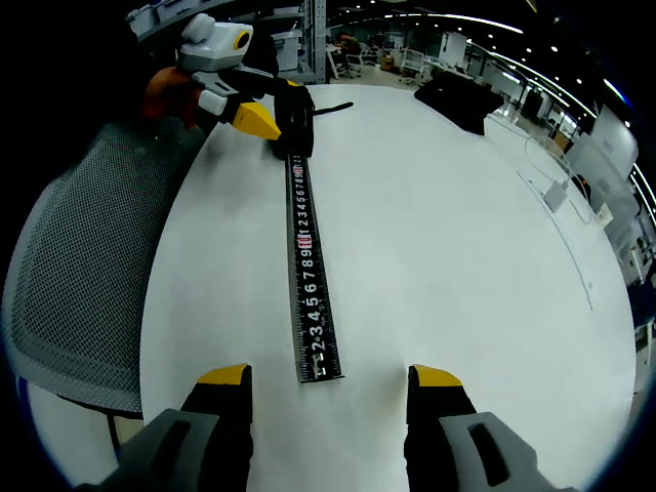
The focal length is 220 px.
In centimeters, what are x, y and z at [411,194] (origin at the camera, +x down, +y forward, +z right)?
(-6.9, 21.0, 8.6)

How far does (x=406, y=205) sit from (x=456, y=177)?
107 mm

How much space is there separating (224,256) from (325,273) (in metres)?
0.087

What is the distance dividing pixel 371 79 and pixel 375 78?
15.1 cm

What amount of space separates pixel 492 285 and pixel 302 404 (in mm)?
187

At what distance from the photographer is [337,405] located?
11.7cm

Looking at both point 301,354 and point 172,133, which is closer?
point 301,354

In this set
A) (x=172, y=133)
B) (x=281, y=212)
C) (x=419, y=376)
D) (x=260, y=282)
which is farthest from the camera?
(x=172, y=133)

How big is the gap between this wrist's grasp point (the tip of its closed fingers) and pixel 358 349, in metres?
0.019

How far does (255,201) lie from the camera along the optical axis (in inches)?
7.92

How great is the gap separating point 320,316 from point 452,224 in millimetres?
157

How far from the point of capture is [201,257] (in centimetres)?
16.9

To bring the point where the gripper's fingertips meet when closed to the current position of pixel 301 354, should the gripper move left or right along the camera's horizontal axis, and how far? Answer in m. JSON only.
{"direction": "left", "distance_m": 0.021}

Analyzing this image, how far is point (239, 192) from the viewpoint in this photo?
20.9 centimetres

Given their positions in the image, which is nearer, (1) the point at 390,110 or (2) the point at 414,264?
(2) the point at 414,264

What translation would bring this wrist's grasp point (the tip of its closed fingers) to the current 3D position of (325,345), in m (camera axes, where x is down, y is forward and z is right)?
(-0.008, 0.003, -0.007)

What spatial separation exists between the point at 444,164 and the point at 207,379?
1.073ft

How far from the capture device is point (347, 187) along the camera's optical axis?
0.212 meters

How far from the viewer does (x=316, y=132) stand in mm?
271

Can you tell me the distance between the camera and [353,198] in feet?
0.667

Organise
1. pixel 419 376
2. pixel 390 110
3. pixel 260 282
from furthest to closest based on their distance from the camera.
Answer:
pixel 390 110, pixel 260 282, pixel 419 376

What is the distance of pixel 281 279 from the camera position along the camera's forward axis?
0.526 feet

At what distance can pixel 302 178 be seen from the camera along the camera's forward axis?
0.693 ft

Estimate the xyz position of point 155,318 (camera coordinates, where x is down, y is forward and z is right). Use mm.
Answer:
(50, 138, -150)

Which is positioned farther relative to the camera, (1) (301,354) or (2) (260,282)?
(2) (260,282)

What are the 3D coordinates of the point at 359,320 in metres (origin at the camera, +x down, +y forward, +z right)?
(0.042, 0.146, 0.021)

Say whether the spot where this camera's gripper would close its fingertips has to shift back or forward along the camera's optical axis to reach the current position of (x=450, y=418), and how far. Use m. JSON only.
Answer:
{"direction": "back", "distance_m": 0.074}
